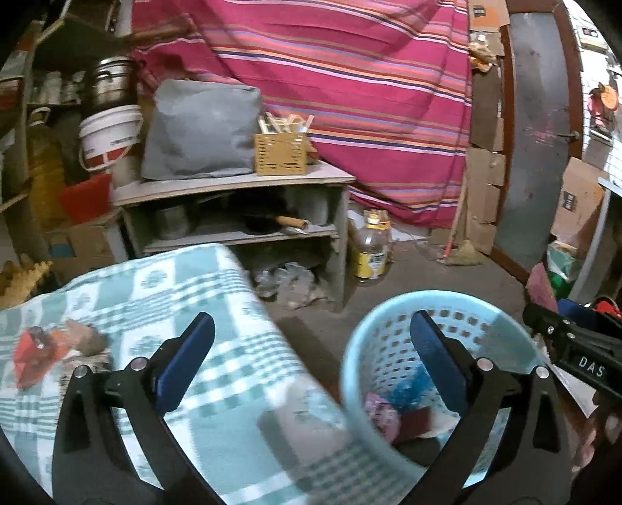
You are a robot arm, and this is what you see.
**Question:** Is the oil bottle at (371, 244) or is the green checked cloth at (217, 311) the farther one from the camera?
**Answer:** The oil bottle.

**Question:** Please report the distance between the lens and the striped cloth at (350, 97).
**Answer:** 0.917 m.

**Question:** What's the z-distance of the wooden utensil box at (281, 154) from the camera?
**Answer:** 0.679 m.

